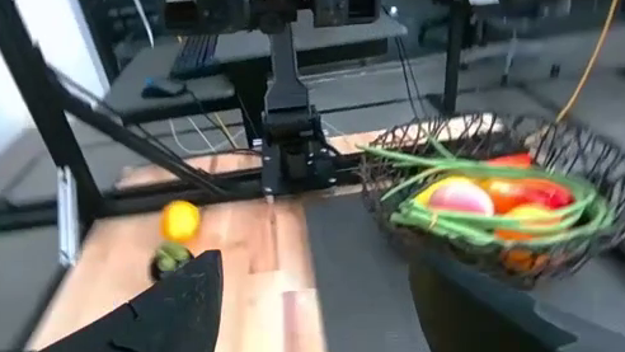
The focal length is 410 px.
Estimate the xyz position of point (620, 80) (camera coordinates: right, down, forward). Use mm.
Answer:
(2144, -662, 3042)

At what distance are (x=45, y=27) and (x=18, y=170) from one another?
3.609 ft

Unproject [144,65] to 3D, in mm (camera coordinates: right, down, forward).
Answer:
(-528, -346, 1266)

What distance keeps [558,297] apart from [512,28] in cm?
359.7

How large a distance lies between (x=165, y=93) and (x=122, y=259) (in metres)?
0.515

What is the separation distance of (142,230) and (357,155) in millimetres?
390

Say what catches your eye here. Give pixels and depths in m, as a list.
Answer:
- basket (517, 207): 0.515 m

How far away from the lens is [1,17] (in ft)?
1.702

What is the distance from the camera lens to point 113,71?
140.35 inches

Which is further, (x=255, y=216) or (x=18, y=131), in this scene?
(x=18, y=131)

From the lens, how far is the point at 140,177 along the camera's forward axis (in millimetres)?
783

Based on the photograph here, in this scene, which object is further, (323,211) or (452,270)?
(323,211)

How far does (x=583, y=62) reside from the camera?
3.380 metres

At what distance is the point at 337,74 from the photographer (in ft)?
12.018

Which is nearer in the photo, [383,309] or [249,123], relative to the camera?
[383,309]

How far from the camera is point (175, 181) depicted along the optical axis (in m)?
0.739

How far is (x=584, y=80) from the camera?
3.107 meters

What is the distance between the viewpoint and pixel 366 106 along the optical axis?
10.083ft
